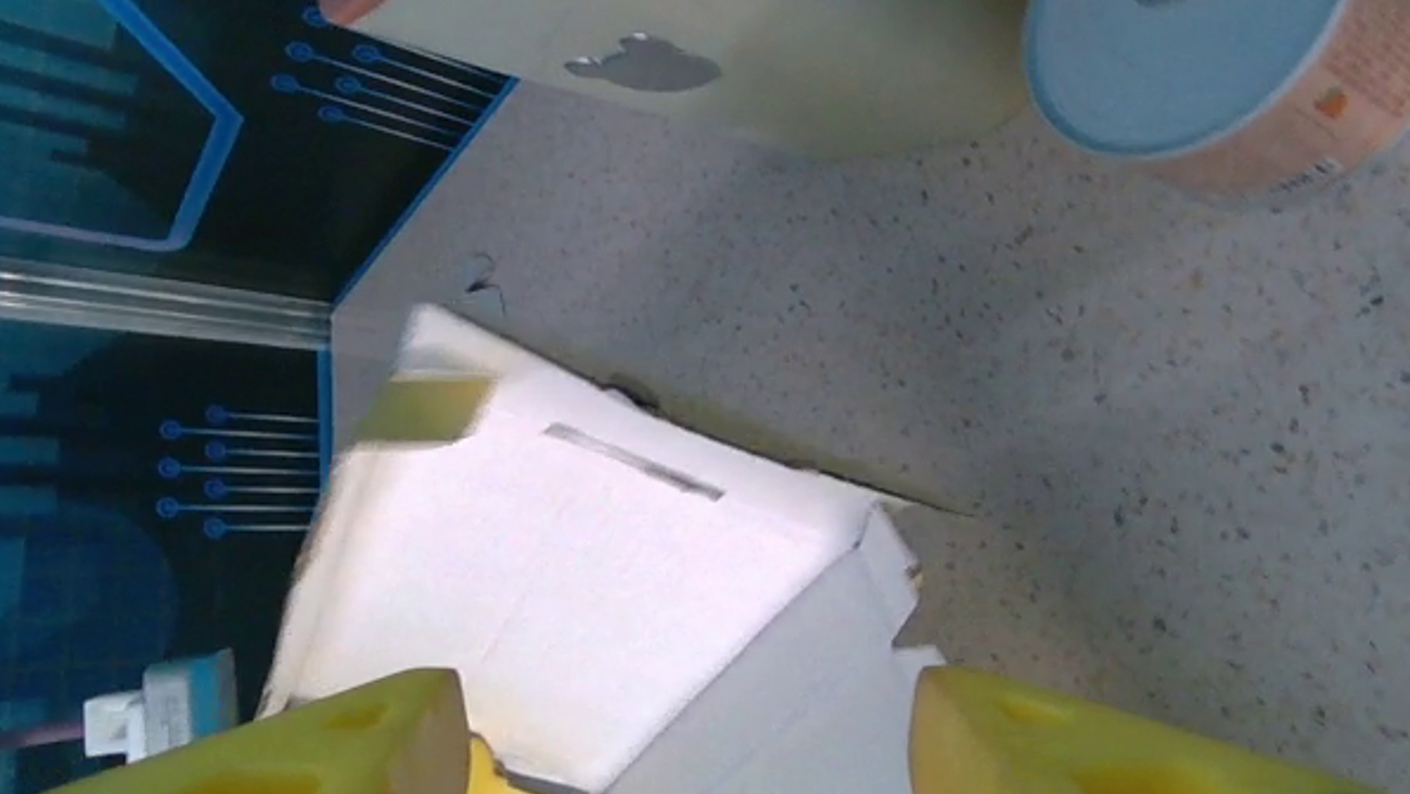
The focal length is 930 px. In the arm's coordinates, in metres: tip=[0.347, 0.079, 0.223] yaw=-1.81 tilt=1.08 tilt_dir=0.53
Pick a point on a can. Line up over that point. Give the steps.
Can: pixel (1226, 34)
Spot straight below the gripper: (1398, 630)
Error right in the image ≈ 0.007 m (measured in the arm's xy plane; from this camera angle, the point appears left of the landing spot)
Error up in the image ≈ 0.129 m
Image right, in the arm's axes = (cos(yaw), sin(yaw)) = (cos(-1.81), sin(-1.81)) = (-0.237, -0.972)
Image up, in the arm's axes = (-sin(yaw), cos(yaw)) = (0.972, -0.237)
Move = error right × image right + error up × image up = 0.007 × (-0.237, -0.972) + 0.129 × (0.972, -0.237) = (0.124, -0.037) m
New position = tip + move = (0.347, 0.079) + (0.124, -0.037) = (0.471, 0.042) m
Distance to move = √(0.124² + (-0.037)²) = 0.129 m
Lined up before the move (within 0.02 m)? 0.129 ≥ 0.02, so no
